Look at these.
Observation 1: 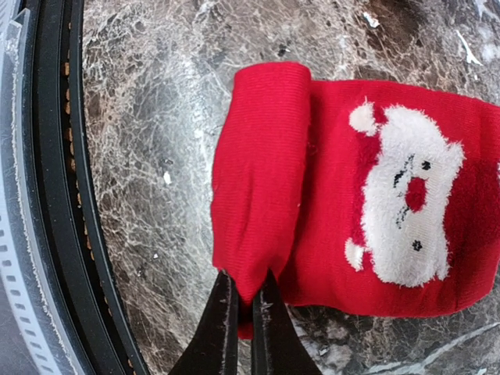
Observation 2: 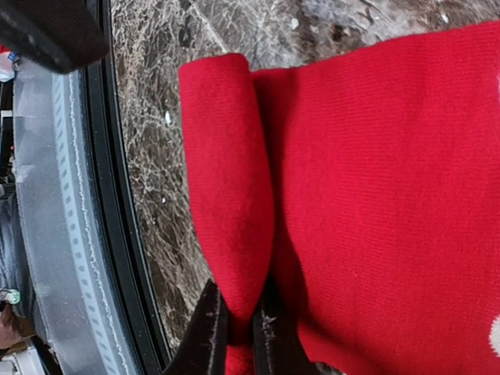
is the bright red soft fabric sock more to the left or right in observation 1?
Right.
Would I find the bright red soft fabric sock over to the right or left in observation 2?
Right.
